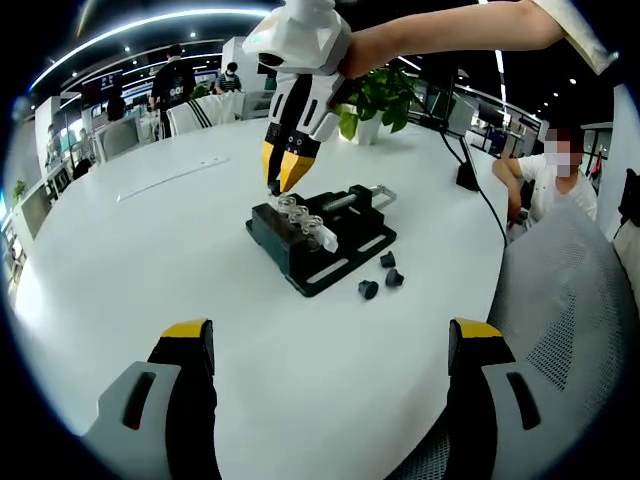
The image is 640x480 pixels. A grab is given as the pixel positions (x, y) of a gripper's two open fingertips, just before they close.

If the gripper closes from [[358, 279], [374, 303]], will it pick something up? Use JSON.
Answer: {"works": true}

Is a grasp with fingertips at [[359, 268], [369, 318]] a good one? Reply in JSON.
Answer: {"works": true}

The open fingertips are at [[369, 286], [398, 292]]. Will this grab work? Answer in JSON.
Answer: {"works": false, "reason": "slips"}

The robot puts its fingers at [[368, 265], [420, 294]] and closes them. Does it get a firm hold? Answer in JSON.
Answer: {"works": true}

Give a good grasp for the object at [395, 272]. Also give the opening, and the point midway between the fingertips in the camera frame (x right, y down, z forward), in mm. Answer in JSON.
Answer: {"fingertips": [[365, 276], [420, 286]], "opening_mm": 62, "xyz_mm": [69, 51, 208]}

